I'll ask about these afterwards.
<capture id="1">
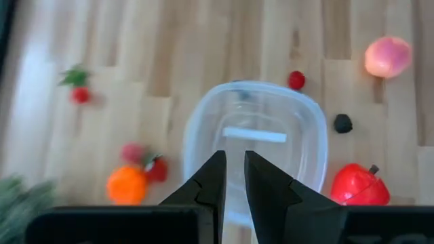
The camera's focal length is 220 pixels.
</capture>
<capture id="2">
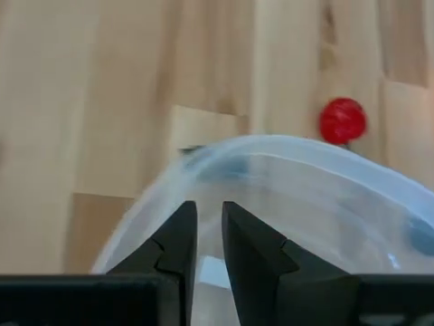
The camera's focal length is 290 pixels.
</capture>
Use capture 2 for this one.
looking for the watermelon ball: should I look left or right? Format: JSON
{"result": "right"}
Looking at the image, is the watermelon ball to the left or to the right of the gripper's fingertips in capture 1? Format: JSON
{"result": "left"}
